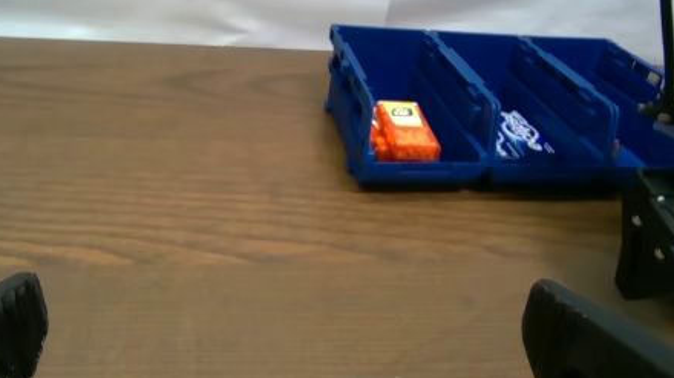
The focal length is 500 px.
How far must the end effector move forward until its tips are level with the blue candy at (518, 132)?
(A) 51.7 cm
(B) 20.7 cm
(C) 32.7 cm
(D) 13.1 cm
C
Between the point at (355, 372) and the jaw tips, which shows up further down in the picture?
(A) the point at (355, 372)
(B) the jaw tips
A
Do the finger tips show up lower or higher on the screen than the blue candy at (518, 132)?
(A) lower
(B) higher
A
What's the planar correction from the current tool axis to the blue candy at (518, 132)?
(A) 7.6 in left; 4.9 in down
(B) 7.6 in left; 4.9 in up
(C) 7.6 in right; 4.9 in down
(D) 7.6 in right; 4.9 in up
C
